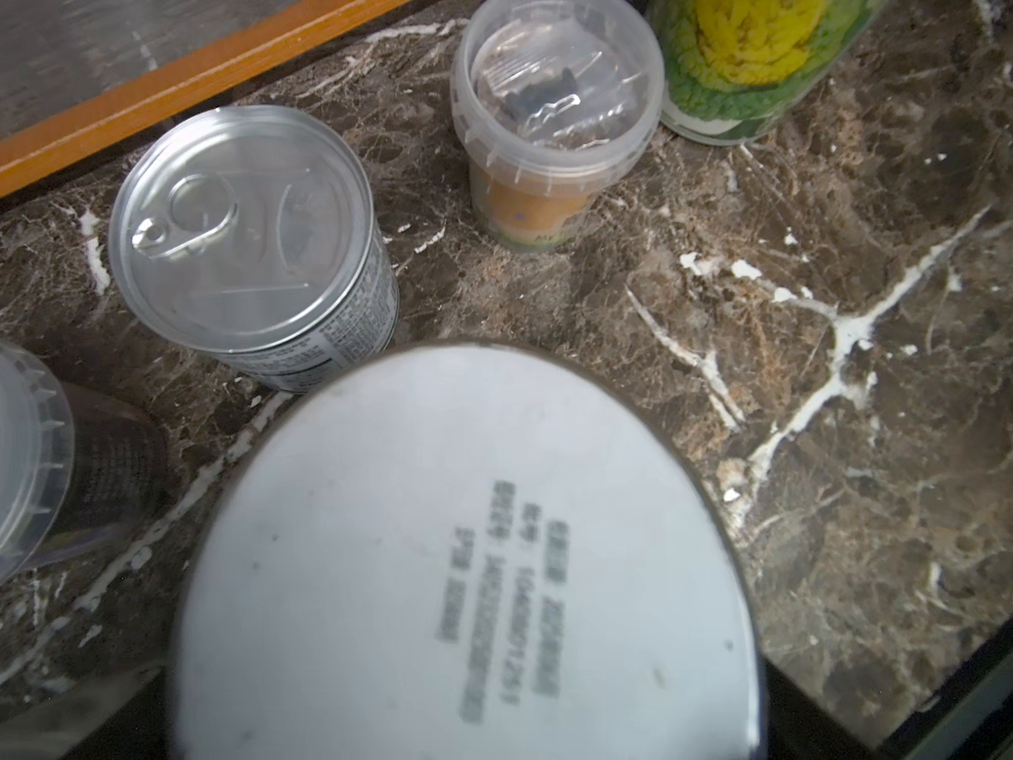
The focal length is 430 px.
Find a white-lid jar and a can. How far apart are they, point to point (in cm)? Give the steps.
White-lid jar: at (468, 559), depth ≈ 6.0 cm
Can: at (245, 243), depth ≈ 12.6 cm
Offset in the image plane ≈ 8.9 cm
Depth offset = 12.6 − 6.0 = 6.6 cm
Total distance = √(offset in the image plane² + depth offset²) = √(8.9² + 6.6²) = 11.1 cm
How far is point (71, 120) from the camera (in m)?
0.172
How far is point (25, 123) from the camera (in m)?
0.197
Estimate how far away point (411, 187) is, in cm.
19.7
